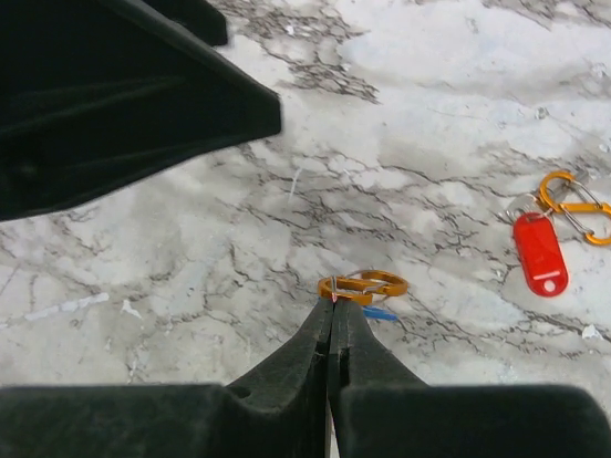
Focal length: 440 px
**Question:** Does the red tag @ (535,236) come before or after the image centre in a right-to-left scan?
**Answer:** before

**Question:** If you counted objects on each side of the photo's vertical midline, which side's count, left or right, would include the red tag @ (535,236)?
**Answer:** right

